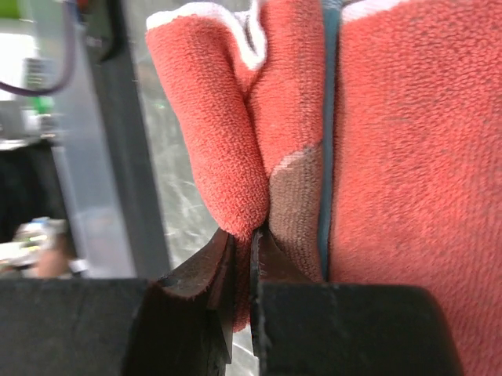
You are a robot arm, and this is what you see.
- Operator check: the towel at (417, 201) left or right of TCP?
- right
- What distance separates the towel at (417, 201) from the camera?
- about 3.6 in
